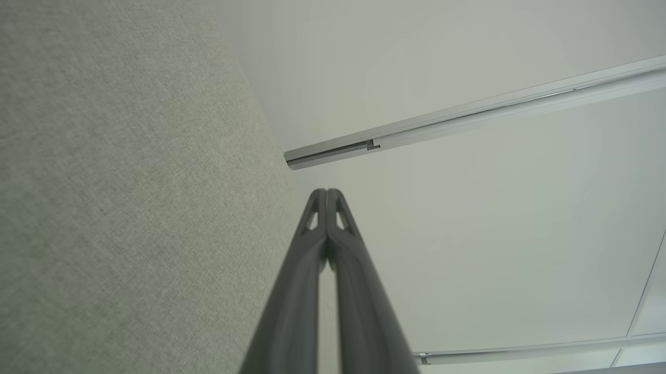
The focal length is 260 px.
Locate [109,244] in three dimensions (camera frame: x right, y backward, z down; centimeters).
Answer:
(-12.5, -13.6, 3.8)

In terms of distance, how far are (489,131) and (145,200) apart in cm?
71.2

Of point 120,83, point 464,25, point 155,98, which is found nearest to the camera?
point 120,83

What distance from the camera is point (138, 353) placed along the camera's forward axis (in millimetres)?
137

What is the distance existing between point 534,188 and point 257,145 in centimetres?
76.1

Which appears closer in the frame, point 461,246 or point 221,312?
point 221,312

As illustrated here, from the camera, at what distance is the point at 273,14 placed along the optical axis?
54.9 centimetres

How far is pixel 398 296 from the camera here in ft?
3.165

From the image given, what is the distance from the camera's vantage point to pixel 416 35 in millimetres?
544

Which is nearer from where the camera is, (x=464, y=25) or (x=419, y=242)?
(x=464, y=25)

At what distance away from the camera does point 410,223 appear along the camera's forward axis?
79.7 cm

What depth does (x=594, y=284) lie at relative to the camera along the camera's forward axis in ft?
2.721

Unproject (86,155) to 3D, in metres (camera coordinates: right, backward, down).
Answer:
(-0.137, -0.136, -0.012)

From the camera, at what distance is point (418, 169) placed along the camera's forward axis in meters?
0.706

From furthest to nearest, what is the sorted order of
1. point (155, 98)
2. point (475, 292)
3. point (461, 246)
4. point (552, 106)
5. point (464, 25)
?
point (475, 292)
point (461, 246)
point (552, 106)
point (464, 25)
point (155, 98)

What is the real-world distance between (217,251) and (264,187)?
0.112 m

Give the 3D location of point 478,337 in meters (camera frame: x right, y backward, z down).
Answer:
(0.622, -1.054, 0.690)

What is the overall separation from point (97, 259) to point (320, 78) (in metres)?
0.563

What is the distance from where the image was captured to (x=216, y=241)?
21.3 cm

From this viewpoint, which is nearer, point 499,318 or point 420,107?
point 420,107

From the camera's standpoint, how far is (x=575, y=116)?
0.592 metres

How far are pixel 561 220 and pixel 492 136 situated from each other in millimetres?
369

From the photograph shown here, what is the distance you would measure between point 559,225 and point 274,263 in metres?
0.875
